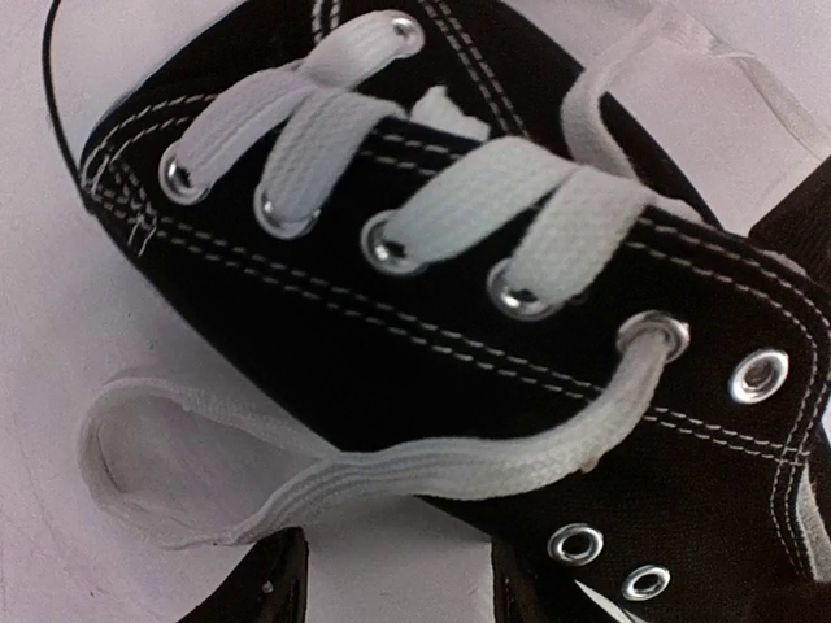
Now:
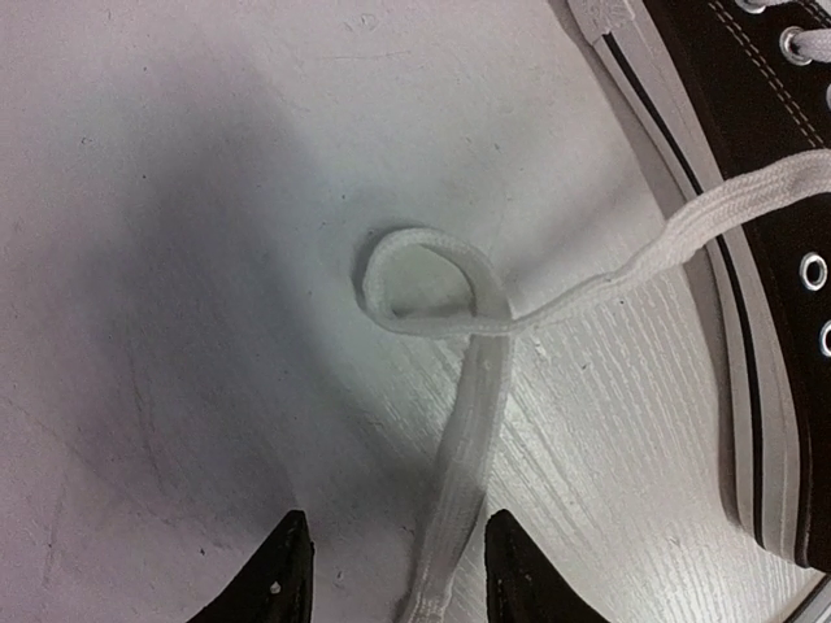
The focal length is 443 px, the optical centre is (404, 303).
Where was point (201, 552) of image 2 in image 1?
[90, 593]
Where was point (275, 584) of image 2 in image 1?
on the gripper
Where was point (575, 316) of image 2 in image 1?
hidden
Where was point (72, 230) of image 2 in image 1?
out of view
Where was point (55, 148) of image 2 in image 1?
out of view
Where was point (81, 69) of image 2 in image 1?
out of view
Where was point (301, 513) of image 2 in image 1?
on the gripper
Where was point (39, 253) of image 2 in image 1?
out of view
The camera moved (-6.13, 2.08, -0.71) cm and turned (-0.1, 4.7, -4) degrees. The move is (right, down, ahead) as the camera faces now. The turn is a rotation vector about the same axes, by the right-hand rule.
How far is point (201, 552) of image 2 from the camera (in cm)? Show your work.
Match in image 1: (90, 593)
Lens distortion: too large to triangulate
Depth: about 9.3 cm
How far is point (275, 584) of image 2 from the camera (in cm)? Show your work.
Match in image 1: it moves with the camera, so can't triangulate
Depth: about 6.4 cm
